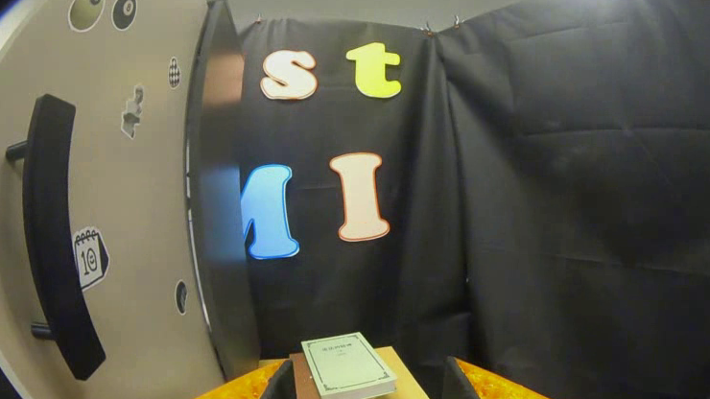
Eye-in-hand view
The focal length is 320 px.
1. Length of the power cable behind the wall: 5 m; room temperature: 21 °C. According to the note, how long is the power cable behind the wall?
The power cable behind the wall is 5 m long.
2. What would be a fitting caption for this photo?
A gripper's view of bright letters on a black backdrop beside a sticker-dotted door.
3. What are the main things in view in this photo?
In view are a pale door with stickers and a handle, a dark curtain with colourful letters on it, and a pale book near the bottom.
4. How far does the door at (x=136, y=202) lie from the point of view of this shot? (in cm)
Approx. 22.8 centimetres
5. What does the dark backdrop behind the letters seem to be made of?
It seems to be made of fabric, as it hangs in folds and shows creases.
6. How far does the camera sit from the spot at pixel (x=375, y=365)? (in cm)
Approx. 54.6 centimetres
